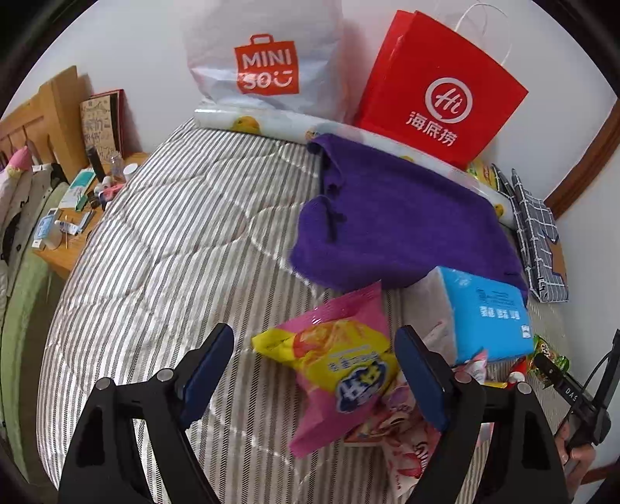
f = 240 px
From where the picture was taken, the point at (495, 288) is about 19 centimetres away.
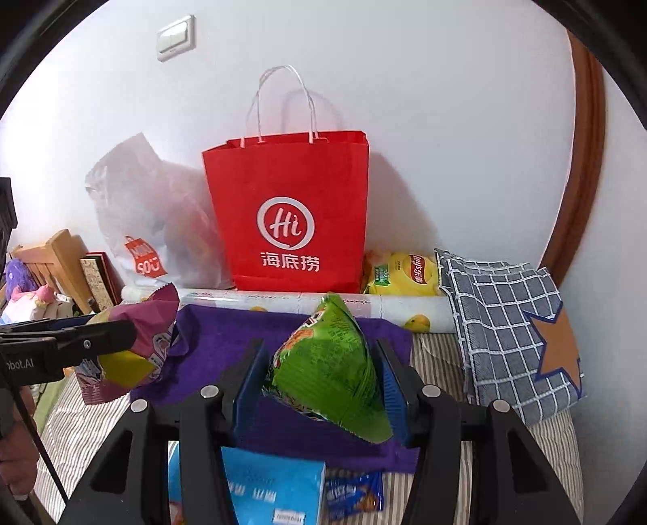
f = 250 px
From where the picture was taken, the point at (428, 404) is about 7 centimetres away.
